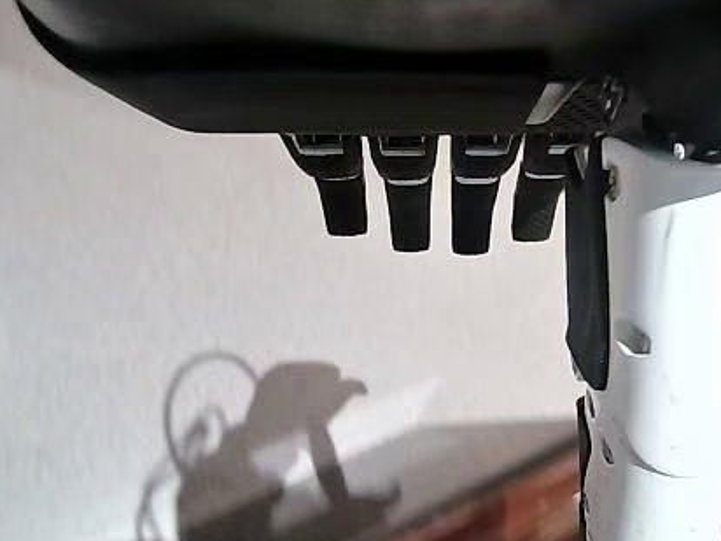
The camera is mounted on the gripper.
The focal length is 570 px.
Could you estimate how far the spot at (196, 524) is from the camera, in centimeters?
55.1 cm.
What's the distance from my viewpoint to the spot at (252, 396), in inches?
24.2 in.
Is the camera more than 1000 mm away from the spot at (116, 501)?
No.
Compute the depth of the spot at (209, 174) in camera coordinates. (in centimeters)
72.2 cm.
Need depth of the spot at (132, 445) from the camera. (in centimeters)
57.1 cm.
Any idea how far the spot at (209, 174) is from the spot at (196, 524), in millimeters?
393 mm.
